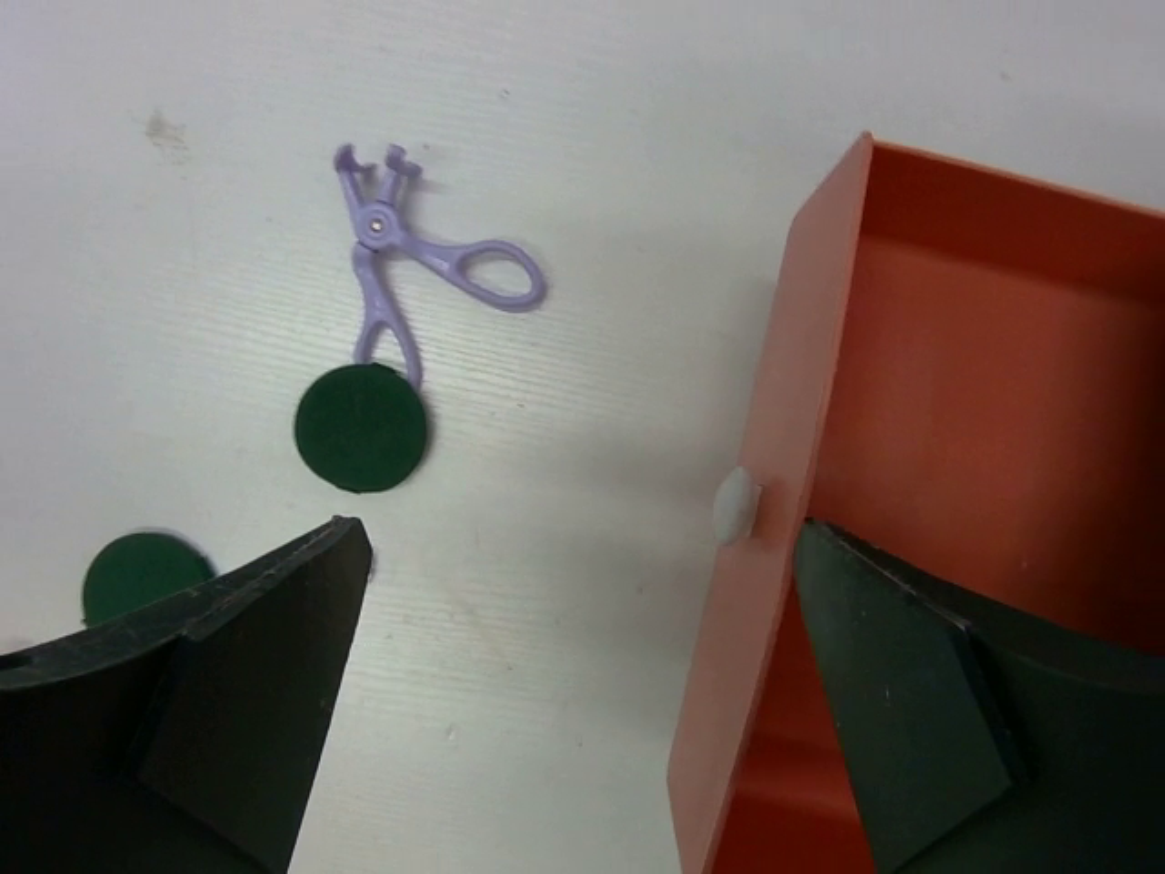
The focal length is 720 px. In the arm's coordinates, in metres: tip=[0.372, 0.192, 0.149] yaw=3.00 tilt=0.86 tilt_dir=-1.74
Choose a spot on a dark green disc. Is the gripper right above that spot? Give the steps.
Dark green disc: at (361, 426)
Spot straight below the gripper: (570, 486)
Gap right in the picture ≈ -0.083 m
Gap up in the picture ≈ 0.024 m
Picture right, in the arm's axes = (cos(yaw), sin(yaw)) = (cos(3.00), sin(3.00)) = (-0.990, 0.141)
Picture up, in the arm's axes = (-sin(yaw), cos(yaw)) = (-0.141, -0.990)
Move = gap right × picture right + gap up × picture up = -0.083 × (-0.990, 0.141) + 0.024 × (-0.141, -0.990) = (0.079, -0.035) m
New position = tip + move = (0.372, 0.192) + (0.079, -0.035) = (0.451, 0.157) m
Length of the move = √(0.079² + (-0.035)²) = 0.086 m
Lined up (within 0.02 m)? 0.086 ≥ 0.02, so no
